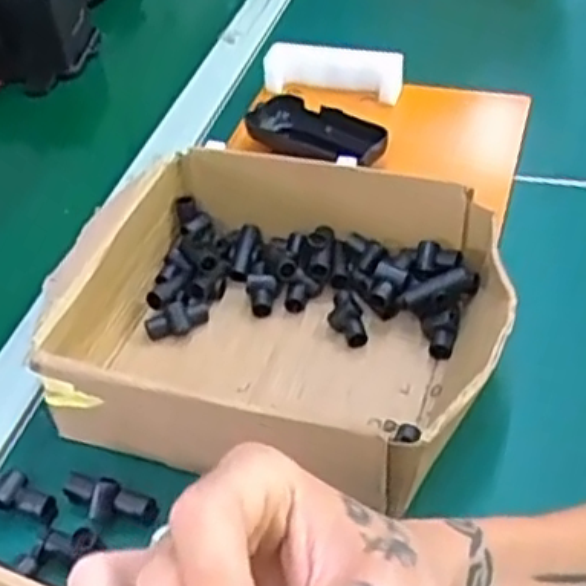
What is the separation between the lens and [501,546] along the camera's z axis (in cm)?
30.4

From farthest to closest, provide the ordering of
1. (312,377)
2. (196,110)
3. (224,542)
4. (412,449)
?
(196,110), (312,377), (412,449), (224,542)

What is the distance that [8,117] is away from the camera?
886 millimetres

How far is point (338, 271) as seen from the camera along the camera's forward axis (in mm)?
568

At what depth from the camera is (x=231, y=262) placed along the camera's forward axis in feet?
1.977

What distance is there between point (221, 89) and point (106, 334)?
1.285ft

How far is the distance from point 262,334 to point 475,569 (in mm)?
284

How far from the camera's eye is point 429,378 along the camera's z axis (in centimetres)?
51.7

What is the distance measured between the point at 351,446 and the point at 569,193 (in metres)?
0.316

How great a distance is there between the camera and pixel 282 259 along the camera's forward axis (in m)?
0.572

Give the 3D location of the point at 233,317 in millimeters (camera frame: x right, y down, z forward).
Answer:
(-38, 16, 568)

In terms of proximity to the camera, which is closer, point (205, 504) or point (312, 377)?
point (205, 504)

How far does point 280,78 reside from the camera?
76.8cm

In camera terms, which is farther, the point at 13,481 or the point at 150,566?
the point at 13,481

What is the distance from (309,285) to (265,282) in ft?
0.093

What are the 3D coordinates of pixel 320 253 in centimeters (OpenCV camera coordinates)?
(1.7, -2.5, 56.9)

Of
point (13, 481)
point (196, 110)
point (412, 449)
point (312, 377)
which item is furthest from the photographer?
point (196, 110)

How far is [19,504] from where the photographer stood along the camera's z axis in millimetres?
458

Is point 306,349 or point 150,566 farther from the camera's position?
point 306,349

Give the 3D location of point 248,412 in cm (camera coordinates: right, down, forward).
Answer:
(-2.1, 5.7, 42.1)

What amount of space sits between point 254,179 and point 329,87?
0.202 m

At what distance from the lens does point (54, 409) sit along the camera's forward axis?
1.585 feet

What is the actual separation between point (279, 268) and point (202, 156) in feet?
0.306
